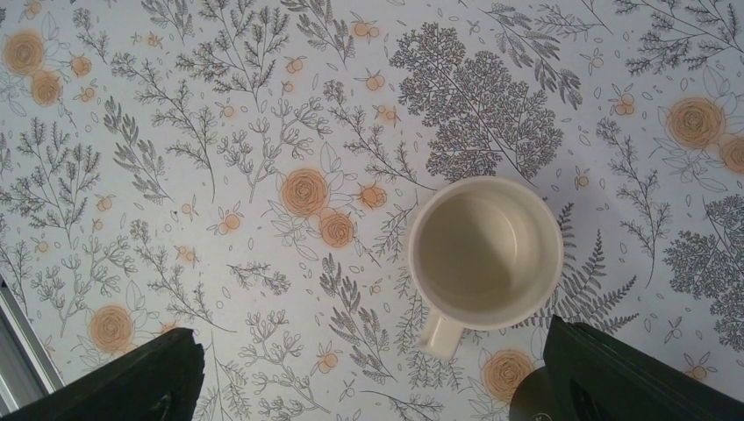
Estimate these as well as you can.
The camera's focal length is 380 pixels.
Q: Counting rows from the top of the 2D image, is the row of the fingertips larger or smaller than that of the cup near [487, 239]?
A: Larger.
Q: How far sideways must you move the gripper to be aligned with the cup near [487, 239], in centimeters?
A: 8.1 cm to the right.
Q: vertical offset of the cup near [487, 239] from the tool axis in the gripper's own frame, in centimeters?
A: 7.1 cm down.
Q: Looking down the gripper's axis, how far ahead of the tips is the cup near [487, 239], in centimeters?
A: 18.5 cm.
